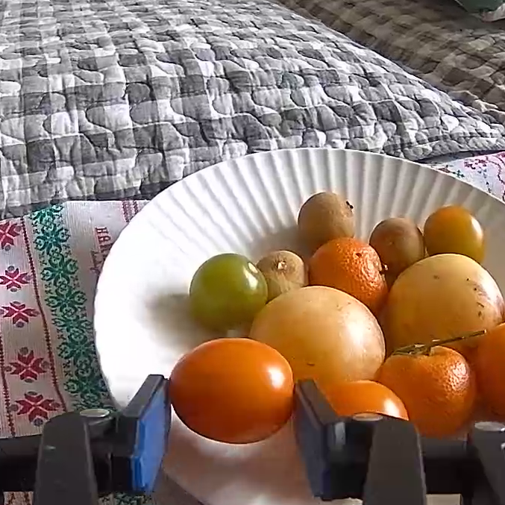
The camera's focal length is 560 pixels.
[request] Quick check: is the green tomato near <228, 289> more than 6 centimeters wide? Write 1 for yes and 0 for no.
[reply] 0
[request] Which way does the orange tomato near <232, 386> need to move relative to the camera to reach the green tomato near <228, 289>, farther or closer?
[reply] Farther.
[request] Depth check: is the orange tomato near <232, 386> closer to or farther from the camera than the white ribbed plate near <240, 205> is? Answer closer or farther.
[reply] Closer.
